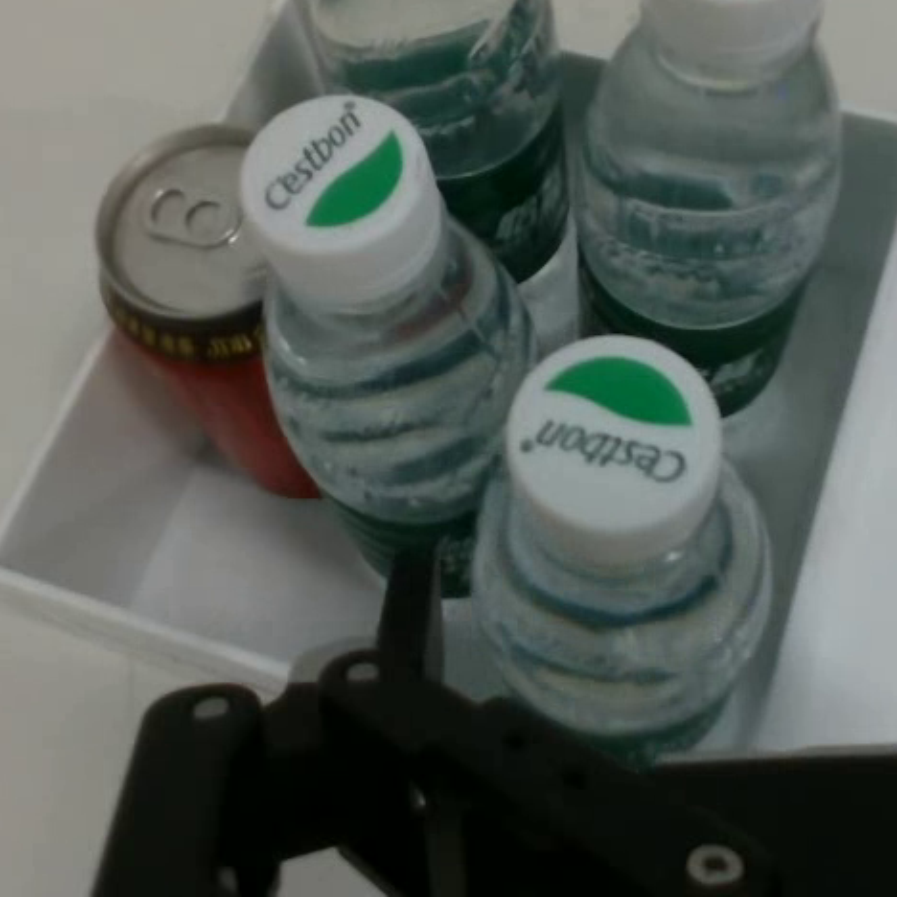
Compute the depth of the white-and-green cap at pixel column 342, row 202 in camera coordinates. [inches]
=> About 7.5 inches.
How wide is the white-and-green cap at pixel column 342, row 202, for grasping purposes, in inches?
=> About 1.2 inches.
Give me the range from the camera to the can. [inches]
=> About 10.6 inches.
